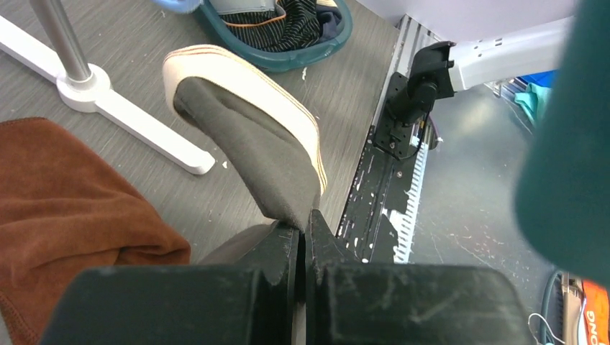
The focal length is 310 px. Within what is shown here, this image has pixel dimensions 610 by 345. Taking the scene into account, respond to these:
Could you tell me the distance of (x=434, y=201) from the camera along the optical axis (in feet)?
1.858

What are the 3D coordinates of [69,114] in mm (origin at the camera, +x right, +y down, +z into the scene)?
(-296, -75, 387)

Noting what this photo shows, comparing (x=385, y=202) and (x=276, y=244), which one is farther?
(x=385, y=202)

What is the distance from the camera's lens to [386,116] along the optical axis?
0.590 meters

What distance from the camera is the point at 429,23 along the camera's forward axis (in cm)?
75.7

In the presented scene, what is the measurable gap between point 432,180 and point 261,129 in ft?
1.721

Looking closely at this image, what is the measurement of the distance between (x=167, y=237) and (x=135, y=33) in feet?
1.064

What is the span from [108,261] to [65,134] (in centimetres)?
17.1

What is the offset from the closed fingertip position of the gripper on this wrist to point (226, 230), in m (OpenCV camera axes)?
(-0.100, 0.056, 0.261)

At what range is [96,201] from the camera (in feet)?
1.081

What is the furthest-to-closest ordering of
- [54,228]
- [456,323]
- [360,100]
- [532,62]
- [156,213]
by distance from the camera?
[360,100] > [532,62] > [156,213] > [54,228] > [456,323]

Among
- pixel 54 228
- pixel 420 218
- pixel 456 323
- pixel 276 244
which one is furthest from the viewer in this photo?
pixel 420 218

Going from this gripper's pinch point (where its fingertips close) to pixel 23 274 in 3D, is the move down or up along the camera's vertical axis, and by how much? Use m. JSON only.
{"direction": "down", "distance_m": 0.074}

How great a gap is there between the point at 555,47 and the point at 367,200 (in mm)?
324

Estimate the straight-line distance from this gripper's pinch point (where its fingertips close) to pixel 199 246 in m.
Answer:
0.283

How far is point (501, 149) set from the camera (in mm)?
705

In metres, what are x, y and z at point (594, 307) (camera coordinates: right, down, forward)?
(0.547, 0.251, 0.582)

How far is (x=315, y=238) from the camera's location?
0.097 meters

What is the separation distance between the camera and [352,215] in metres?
0.492

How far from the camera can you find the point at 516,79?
0.823 meters

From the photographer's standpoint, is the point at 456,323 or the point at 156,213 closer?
the point at 456,323

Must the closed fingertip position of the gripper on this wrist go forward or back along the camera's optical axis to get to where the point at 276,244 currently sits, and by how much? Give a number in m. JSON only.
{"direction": "back", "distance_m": 0.057}

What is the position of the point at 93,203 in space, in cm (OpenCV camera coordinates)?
(-22.2, 3.0, 32.5)

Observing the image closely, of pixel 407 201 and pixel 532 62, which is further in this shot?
pixel 407 201

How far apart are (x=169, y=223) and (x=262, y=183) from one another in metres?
0.315

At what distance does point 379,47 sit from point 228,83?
0.628 m

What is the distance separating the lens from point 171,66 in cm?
12.6
